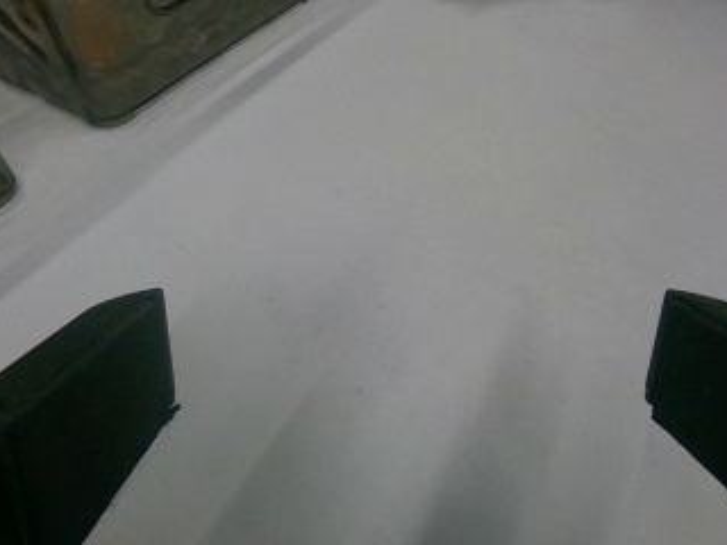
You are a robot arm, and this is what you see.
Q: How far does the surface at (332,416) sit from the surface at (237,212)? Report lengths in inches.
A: 3 inches
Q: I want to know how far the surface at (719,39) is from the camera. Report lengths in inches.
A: 11 inches
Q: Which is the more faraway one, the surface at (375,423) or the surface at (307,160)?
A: The surface at (307,160)
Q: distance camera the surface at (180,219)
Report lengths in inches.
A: 7 inches
